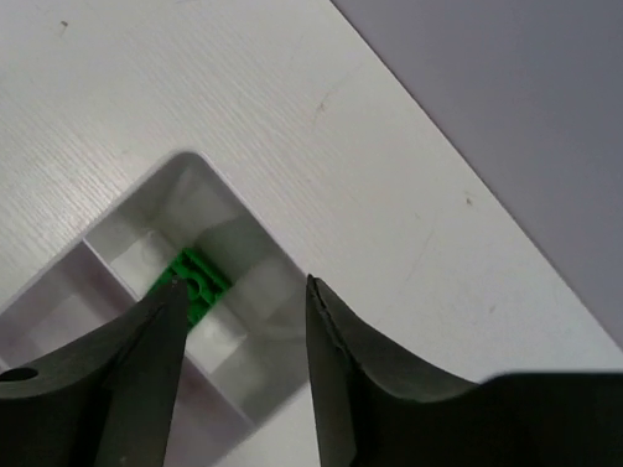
Would someone who claims the small green plastic brick at (202, 285) lies left of the image centre be mistaken? No.
Which side of the white divided plastic bin at (202, 193) would you tap to send it toward the middle of the picture, left or right? Left.
